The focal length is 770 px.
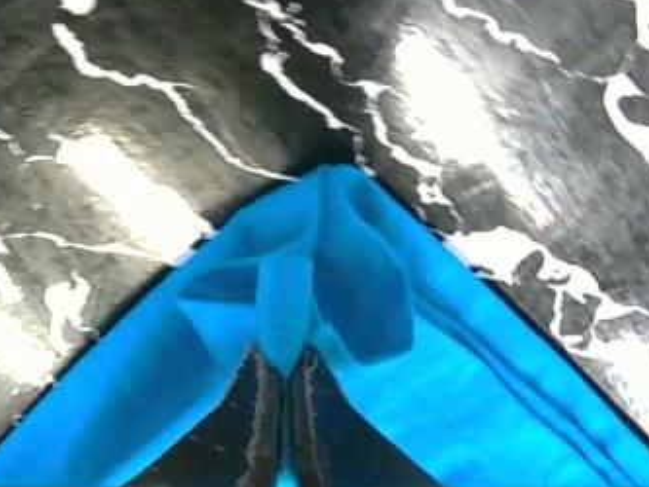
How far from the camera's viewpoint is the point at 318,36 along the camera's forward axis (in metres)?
0.159

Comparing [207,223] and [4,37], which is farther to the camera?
[207,223]

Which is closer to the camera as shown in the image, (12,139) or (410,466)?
(410,466)

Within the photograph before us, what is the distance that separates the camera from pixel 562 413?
202mm

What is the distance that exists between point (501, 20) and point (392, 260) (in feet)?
0.189

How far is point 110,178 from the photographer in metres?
0.173

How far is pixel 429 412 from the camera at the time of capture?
201 mm

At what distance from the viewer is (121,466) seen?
0.205 metres

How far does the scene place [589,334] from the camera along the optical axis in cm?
19.6

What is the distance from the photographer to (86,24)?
0.157 metres

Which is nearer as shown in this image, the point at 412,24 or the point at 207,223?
the point at 412,24

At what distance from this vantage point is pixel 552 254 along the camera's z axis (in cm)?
18.5

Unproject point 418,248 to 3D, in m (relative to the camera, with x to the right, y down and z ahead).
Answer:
(0.022, 0.001, 0.181)

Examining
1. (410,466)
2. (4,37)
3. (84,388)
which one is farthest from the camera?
(84,388)

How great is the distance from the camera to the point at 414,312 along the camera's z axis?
0.186 meters

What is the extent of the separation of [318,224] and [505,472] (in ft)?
0.300

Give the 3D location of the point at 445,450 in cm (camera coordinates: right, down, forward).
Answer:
(3.3, 5.7, 20.8)

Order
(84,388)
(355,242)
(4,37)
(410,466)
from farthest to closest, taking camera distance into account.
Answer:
1. (84,388)
2. (355,242)
3. (4,37)
4. (410,466)

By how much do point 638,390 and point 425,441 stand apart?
0.191 ft

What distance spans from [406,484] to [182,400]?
0.123 m

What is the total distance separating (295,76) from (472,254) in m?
0.060

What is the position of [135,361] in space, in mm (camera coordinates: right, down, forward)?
(-49, 30, 194)

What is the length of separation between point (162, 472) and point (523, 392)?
0.133 metres
